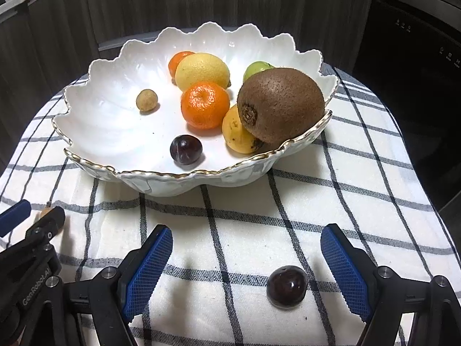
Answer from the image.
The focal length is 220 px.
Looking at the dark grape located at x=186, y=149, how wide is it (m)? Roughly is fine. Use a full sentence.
The true width of the dark grape located at x=186, y=149 is 0.03 meters.
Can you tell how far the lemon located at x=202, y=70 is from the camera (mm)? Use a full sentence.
From the lens, the lemon located at x=202, y=70 is about 217 millimeters away.
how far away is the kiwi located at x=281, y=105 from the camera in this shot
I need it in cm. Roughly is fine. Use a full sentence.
Along the camera's viewing axis, the kiwi located at x=281, y=105 is 13 centimeters out.
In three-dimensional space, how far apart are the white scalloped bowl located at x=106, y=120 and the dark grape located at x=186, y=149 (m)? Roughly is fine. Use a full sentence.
The straight-line distance between the white scalloped bowl located at x=106, y=120 and the dark grape located at x=186, y=149 is 0.13 meters.
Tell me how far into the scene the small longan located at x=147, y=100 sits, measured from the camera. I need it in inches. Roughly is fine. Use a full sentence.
Looking through the camera, the small longan located at x=147, y=100 is about 9 inches away.
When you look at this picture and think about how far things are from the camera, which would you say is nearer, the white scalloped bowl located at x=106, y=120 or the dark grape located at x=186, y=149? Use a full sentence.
For the white scalloped bowl located at x=106, y=120 versus the dark grape located at x=186, y=149, closer to the camera is the dark grape.
